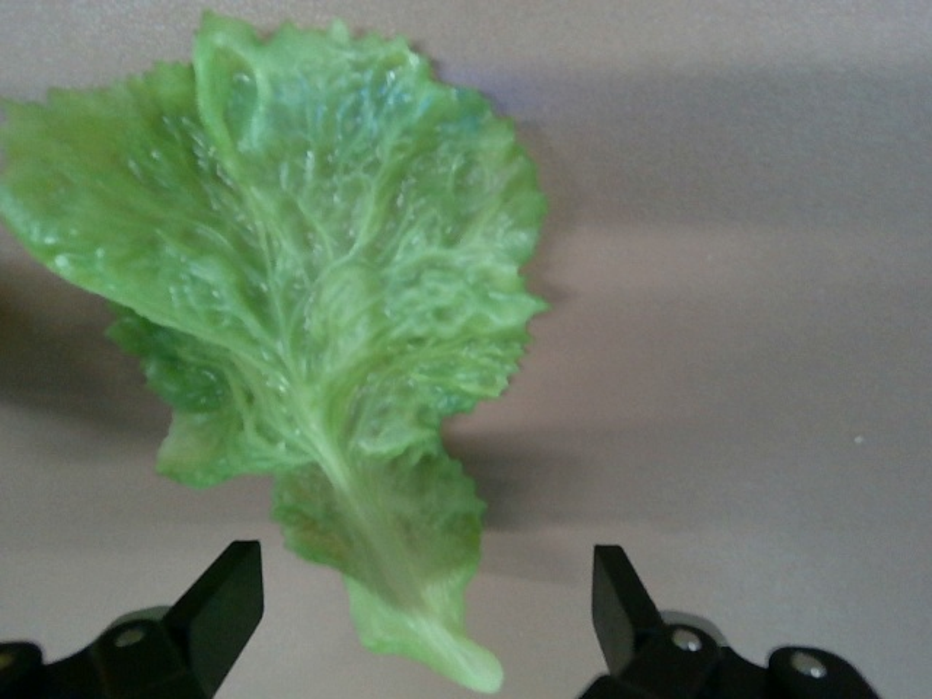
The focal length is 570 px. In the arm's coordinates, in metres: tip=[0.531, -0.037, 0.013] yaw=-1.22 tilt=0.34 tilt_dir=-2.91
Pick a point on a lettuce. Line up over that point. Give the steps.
Lettuce: pixel (302, 217)
Going straight down, the gripper lands at: (432, 557)
Offset right in the picture: about -0.024 m
Offset up in the picture: about 0.098 m
Picture right, in the arm's axes = (cos(yaw), sin(yaw)) = (cos(-1.22), sin(-1.22)) = (0.344, -0.939)
Picture up, in the arm's axes = (-sin(yaw), cos(yaw)) = (0.939, 0.344)
Move = offset right * picture right + offset up * picture up = -0.024 * (0.344, -0.939) + 0.098 * (0.939, 0.344) = (0.084, 0.056) m
Goal = tip + move = (0.531, -0.037) + (0.084, 0.056) = (0.615, 0.019) m
Length of the move = sqrt(0.084^2 + 0.056^2) = 0.101 m
Lined up already (within 0.02 m)? 0.101 >= 0.02, so no
